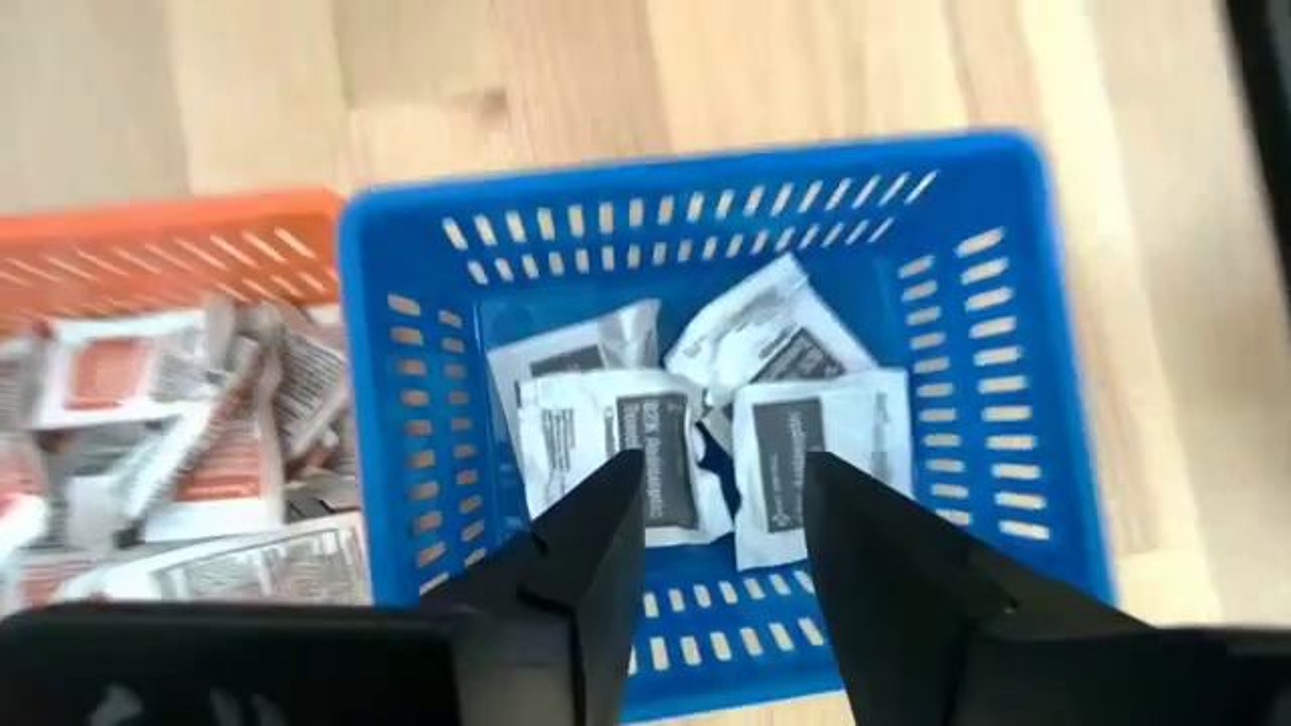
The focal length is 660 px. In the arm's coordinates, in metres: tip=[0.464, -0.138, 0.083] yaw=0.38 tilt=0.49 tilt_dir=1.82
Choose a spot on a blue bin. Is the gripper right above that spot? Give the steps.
Blue bin: at (694, 202)
Spot straight below the gripper: (674, 475)
Gap right in the picture ≈ 0.001 m
Gap up in the picture ≈ 0.062 m
Picture right, in the arm's axes = (cos(yaw), sin(yaw)) = (cos(0.38), sin(0.38)) = (0.929, 0.371)
Picture up, in the arm's axes = (-sin(yaw), cos(yaw)) = (-0.371, 0.929)
Move = gap right · picture right + gap up · picture up = 0.001 · (0.929, 0.371) + 0.062 · (-0.371, 0.929) = (-0.022, 0.058) m
Target = tip + move = (0.464, -0.138) + (-0.022, 0.058) = (0.442, -0.080) m
Length of the move = √((-0.022)² + 0.058²) = 0.062 m
Lined up (within 0.02 m)? 0.062 ≥ 0.02, so no
